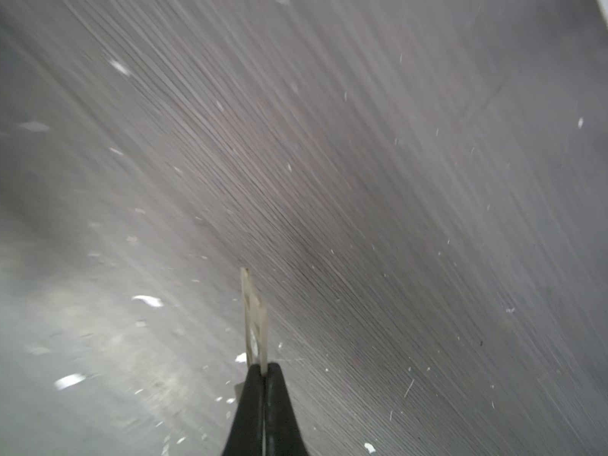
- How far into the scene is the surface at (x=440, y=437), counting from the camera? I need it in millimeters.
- approximately 258 mm
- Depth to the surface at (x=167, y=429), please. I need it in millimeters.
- approximately 154 mm
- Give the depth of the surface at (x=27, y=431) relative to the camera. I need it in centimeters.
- approximately 12.2 cm
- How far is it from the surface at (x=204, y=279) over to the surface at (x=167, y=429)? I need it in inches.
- approximately 3.7 in
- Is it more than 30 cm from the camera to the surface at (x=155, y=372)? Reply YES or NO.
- NO
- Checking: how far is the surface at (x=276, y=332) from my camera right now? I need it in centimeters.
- approximately 18.6 cm
